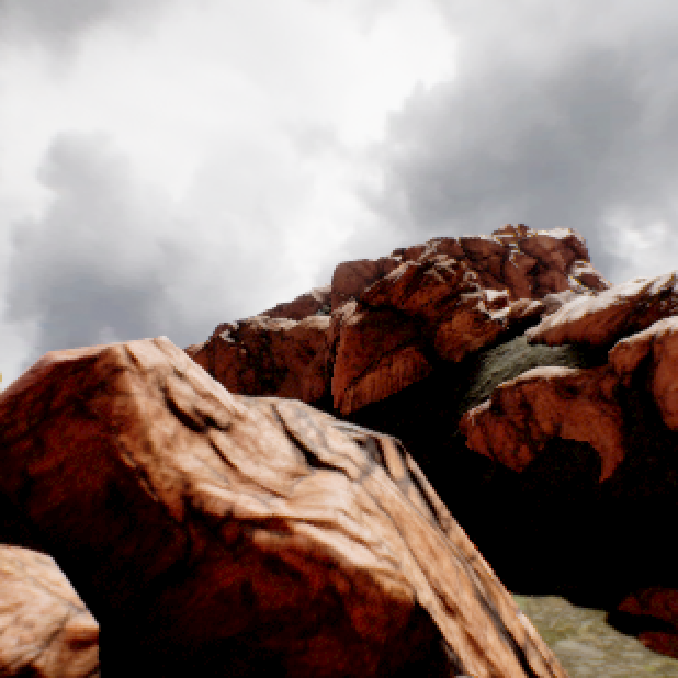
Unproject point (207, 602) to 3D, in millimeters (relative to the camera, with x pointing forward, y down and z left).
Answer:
(8792, 3313, 1649)

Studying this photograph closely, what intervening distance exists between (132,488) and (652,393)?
23243 millimetres

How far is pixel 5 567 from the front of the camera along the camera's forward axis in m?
7.23

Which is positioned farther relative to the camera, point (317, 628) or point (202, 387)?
point (202, 387)

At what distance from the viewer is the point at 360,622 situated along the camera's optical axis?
8.94m

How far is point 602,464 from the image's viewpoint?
2691 cm

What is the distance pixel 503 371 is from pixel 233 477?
28.2 metres

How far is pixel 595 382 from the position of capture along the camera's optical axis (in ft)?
96.2

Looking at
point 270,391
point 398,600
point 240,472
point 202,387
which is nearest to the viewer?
point 398,600

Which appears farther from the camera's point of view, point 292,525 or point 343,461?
point 343,461

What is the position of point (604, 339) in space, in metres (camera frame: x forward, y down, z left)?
(31.58, 0.07, -11.91)

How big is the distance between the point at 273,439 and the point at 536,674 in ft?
24.1

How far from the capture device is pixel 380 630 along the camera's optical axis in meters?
9.06

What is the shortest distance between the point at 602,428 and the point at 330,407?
26503 mm

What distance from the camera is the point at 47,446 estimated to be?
9.12 metres

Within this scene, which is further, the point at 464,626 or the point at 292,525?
the point at 464,626

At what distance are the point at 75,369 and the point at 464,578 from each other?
832 cm

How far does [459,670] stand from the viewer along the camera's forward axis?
1000 centimetres

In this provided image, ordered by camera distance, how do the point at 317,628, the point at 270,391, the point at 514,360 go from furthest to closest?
the point at 270,391
the point at 514,360
the point at 317,628

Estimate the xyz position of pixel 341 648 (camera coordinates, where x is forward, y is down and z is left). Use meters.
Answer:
(8.72, 3.85, -0.02)

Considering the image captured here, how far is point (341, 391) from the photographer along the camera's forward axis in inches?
1920

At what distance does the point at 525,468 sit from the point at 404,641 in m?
21.2

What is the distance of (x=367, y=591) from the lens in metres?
9.18
